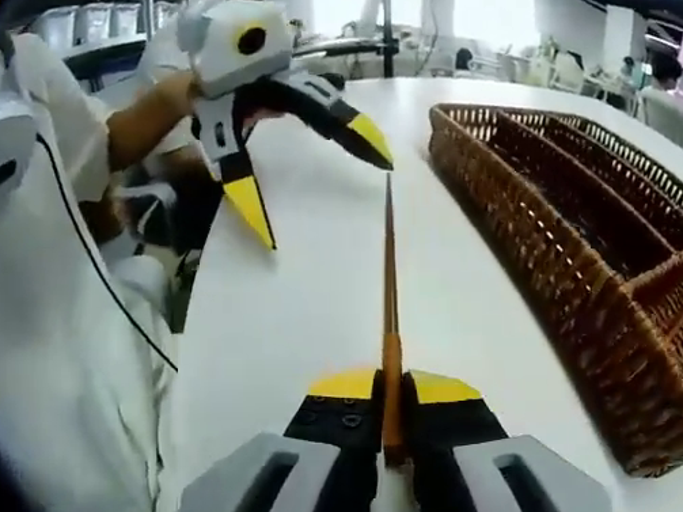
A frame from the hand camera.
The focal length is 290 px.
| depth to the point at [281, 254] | 19 centimeters. |
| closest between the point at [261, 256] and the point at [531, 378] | The point at [531, 378]. |
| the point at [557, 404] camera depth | 9 centimeters. |
